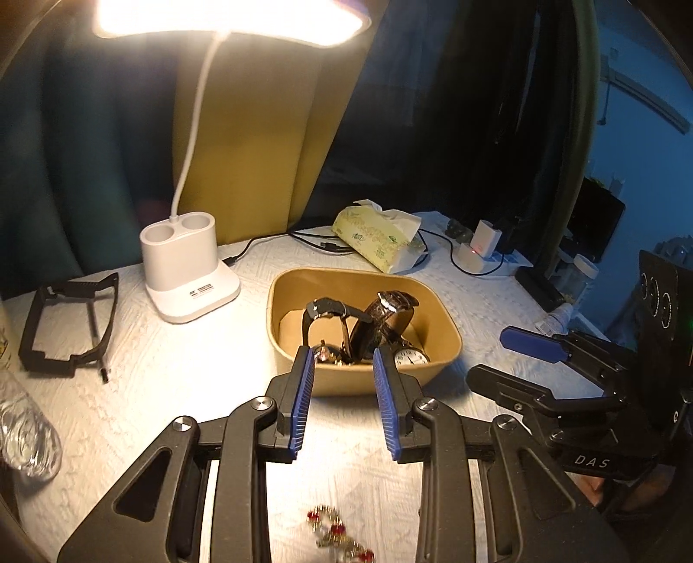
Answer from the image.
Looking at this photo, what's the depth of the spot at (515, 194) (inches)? around 32.9 in
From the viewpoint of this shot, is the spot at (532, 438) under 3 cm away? no
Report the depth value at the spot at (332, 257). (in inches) around 15.3 in
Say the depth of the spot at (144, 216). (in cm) around 26.4 cm
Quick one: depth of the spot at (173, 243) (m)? around 0.225 m
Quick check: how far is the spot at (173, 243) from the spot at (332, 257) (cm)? around 22.5 cm
